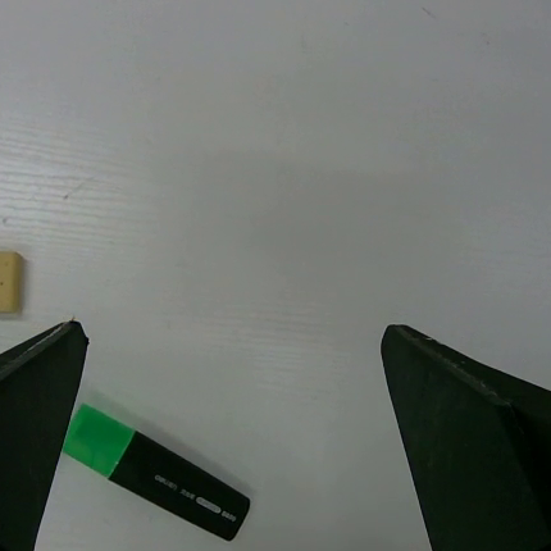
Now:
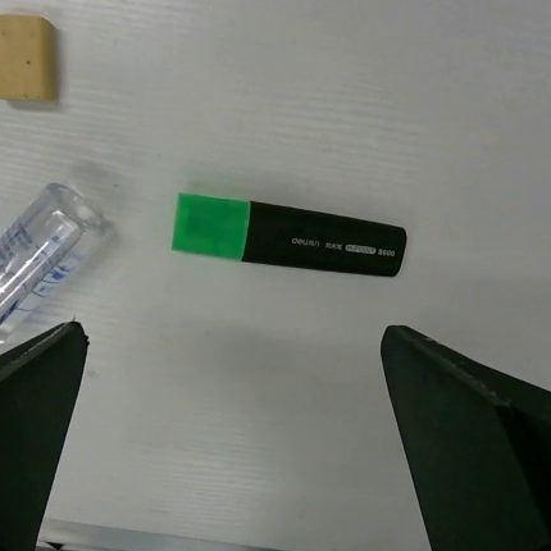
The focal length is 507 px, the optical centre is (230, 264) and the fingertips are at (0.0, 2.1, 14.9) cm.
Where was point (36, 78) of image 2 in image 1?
[6, 295]
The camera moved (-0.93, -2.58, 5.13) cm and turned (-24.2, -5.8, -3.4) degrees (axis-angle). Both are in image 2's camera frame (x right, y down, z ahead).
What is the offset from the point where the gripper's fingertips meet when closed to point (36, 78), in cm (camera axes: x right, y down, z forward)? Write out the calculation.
Match in image 1: (6, 295)
Lens distortion: small
Without the rotation = (6, 295) rotated by (24.2, 5.8, 3.4) degrees = (57, 63)
Disparity in x = 57 - 36 = 21 px
Pixels from centre = 57 - 230 = -173 px
Depth = (focal length · move right - pixels from centre · move ahead) / disparity = (507 · (-0.93) - (-173) · 5.13) / 21 = (-471.51 - (-887.49)) / 21 = 415.98 / 21 = 19.8 cm
Right of the camera = (x - centre x) · depth / focal length = (36 - 230) · 19.8 / 507 = -7.6 cm
Down from the camera = (y - centre y) · depth / focal length = (78 - 264) · 19.8 / 507 = -7.3 cm
Offset = (right, down, depth) - fingertips = (-7.6, -7.3, 19.8) - (0.0, 2.1, 14.9) = (-7.6, -9.4, 4.9) cm
Would closing now pinch that exact spot? no
